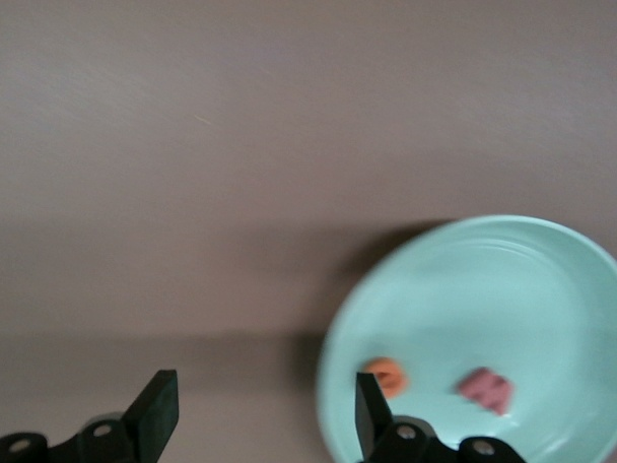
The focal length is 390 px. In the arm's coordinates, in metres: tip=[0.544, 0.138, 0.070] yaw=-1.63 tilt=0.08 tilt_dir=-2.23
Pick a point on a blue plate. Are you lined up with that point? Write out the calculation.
Blue plate: pixel (511, 294)
Where the gripper would land: (267, 323)
Gap right in the picture ~ 0.151 m
Gap up in the picture ~ 0.014 m
Picture right, in the arm's axes = (cos(yaw), sin(yaw)) = (cos(-1.63), sin(-1.63)) = (-0.059, -0.998)
Picture up, in the arm's axes = (-sin(yaw), cos(yaw)) = (0.998, -0.059)
Move = gap right * picture right + gap up * picture up = 0.151 * (-0.059, -0.998) + 0.014 * (0.998, -0.059) = (0.005, -0.152) m
New position = tip + move = (0.544, 0.138) + (0.005, -0.152) = (0.549, -0.014) m
Length of the move = sqrt(0.005**2 + (-0.152)**2) = 0.152 m
Lined up (within 0.02 m)? 0.152 >= 0.02, so no
